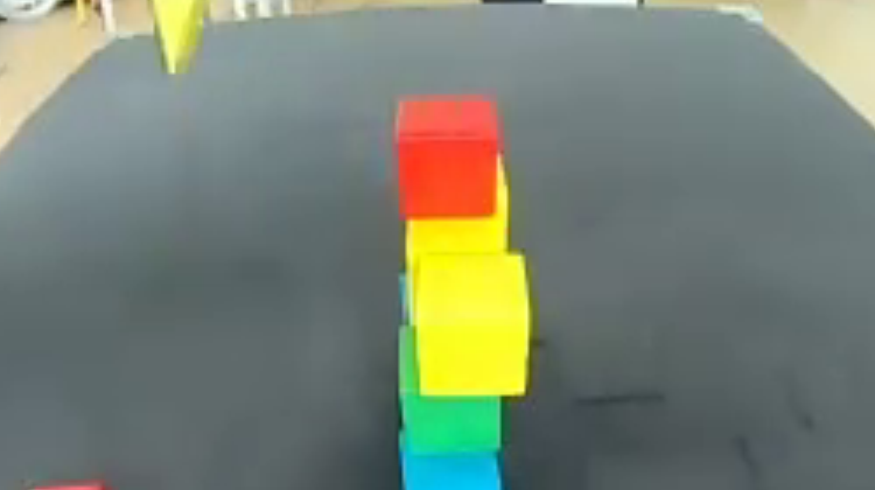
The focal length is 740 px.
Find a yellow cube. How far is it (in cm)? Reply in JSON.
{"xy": [470, 299], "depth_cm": 20.1}
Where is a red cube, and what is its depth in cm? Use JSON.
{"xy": [446, 134], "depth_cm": 21.4}
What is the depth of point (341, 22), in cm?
65.0
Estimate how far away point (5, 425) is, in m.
0.271
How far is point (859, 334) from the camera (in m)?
0.330
